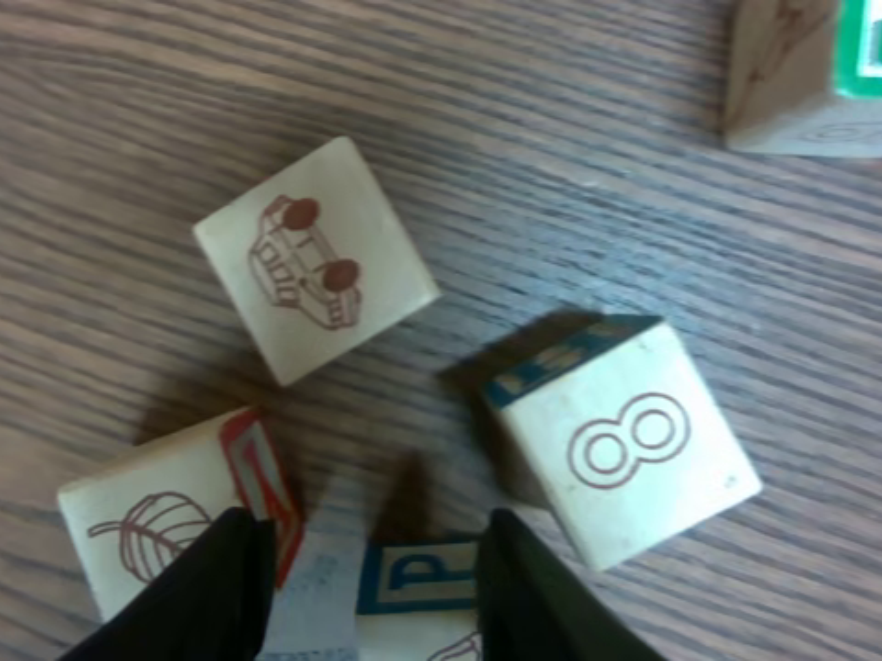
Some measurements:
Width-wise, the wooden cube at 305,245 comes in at 3 centimeters.
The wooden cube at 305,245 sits 10 centimeters from the camera.
